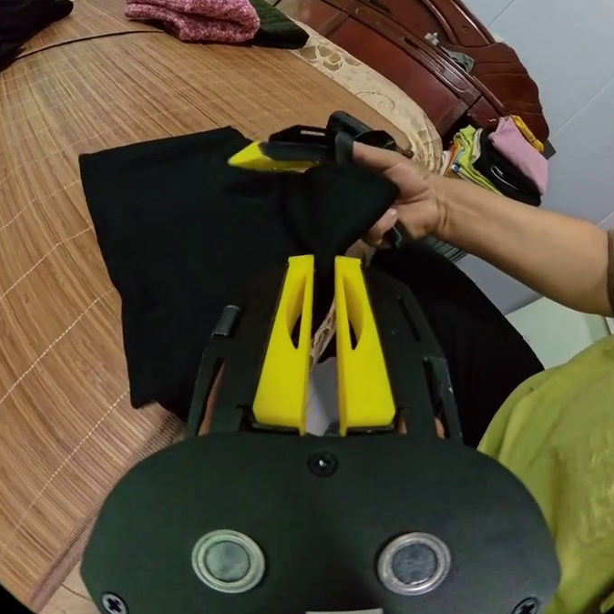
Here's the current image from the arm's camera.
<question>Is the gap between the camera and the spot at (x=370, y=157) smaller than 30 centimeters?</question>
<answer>Yes</answer>
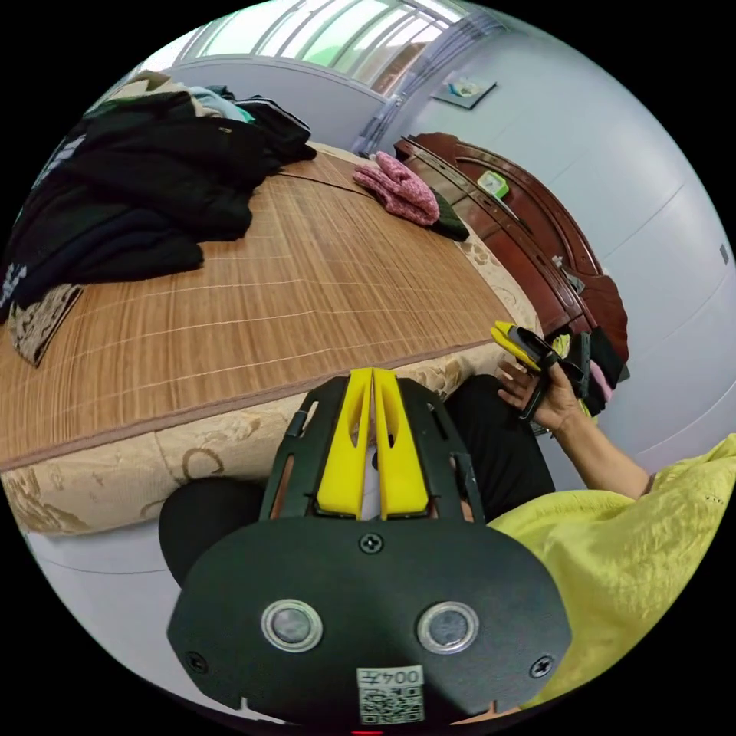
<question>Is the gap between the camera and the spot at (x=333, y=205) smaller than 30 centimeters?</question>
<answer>No</answer>
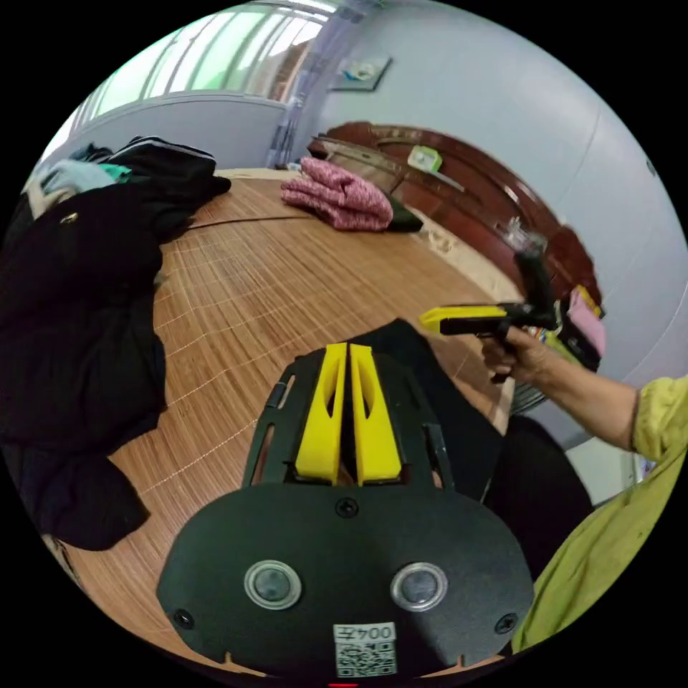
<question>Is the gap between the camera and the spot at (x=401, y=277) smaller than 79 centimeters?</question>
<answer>Yes</answer>
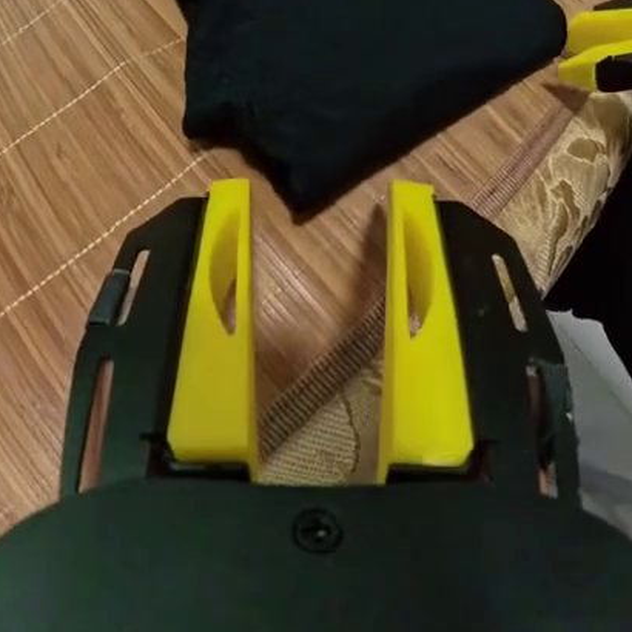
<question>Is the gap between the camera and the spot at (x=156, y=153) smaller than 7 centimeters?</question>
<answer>No</answer>
